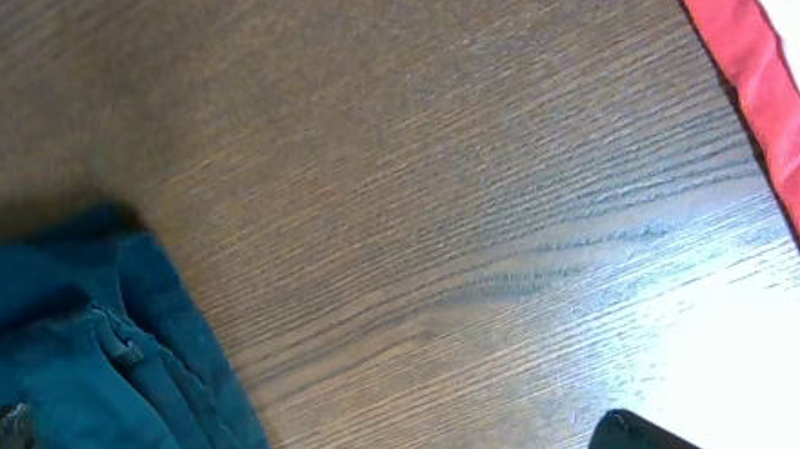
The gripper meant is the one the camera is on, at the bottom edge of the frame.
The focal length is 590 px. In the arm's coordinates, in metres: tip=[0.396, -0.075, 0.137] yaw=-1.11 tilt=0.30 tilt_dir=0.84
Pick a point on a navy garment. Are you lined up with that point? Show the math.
Navy garment: at (50, 322)
Going straight down, the gripper lands at: (356, 253)
Gap right in the image ~ -0.132 m
Gap up in the image ~ -0.033 m
Image right, in the arm's axes = (cos(yaw), sin(yaw)) = (cos(-1.11), sin(-1.11)) = (0.445, -0.896)
Image up, in the arm's axes = (-sin(yaw), cos(yaw)) = (0.896, 0.445)
Move = gap right * image right + gap up * image up = -0.132 * (0.445, -0.896) + (-0.033) * (0.896, 0.445) = (-0.088, 0.104) m
New position = tip + move = (0.396, -0.075) + (-0.088, 0.104) = (0.308, 0.029) m
Distance to move = sqrt((-0.088)**2 + 0.104**2) = 0.136 m
Lined up (within 0.02 m)? 0.136 >= 0.02, so no
